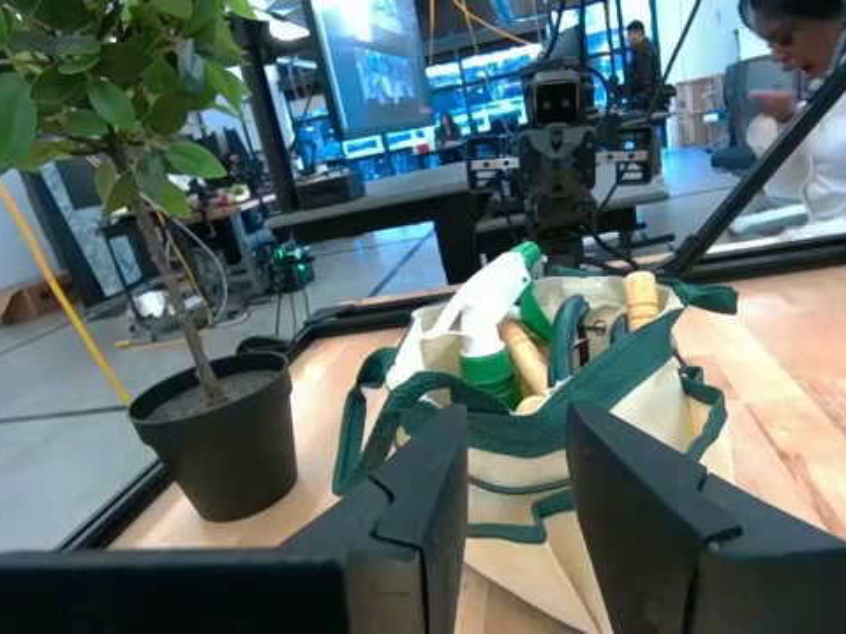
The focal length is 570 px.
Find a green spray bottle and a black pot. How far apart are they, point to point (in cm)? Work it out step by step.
Green spray bottle: at (496, 344), depth ≈ 34.2 cm
Black pot: at (224, 423), depth ≈ 40.0 cm
Gap across the image ≈ 19.6 cm
Depth gap = 40.0 − 34.2 = 5.8 cm
Distance = √(gap across the image² + depth gap²) = √(19.6² + 5.8²) = 20.4 cm
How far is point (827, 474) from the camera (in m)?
0.336
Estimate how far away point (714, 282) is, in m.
0.745
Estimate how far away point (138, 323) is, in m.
4.530
